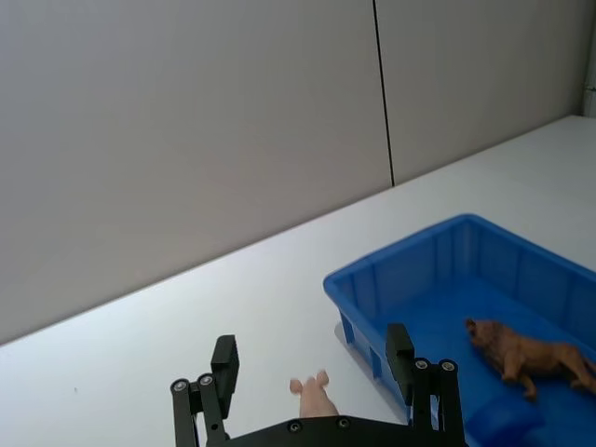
Roughly how much farther back than the surface at (340,236) is the surface at (500,70) in cm?
Approximately 10.3 centimetres.
Along the viewing direction, how far away is the pig @ (314,398) in cm?
Approximately 26.2 centimetres.
Depth reading at the surface at (482,88) in cm?
Approximately 63.2 centimetres.
Tell me the distance between the surface at (500,70) and the pig @ (314,398). I need it in cm.
Approximately 63.2 centimetres.
Let me know the depth of the surface at (195,316). I need it in cm.
Approximately 43.7 centimetres.
Which is farther out, the surface at (333,346) or the surface at (414,158)?
The surface at (414,158).
is the camera less than 30 centimetres away from the surface at (224,273)
Write 1 for yes and 0 for no.
0
How much is the distance from the surface at (224,273) to the surface at (414,158) in cm?
Approximately 37.5 centimetres.
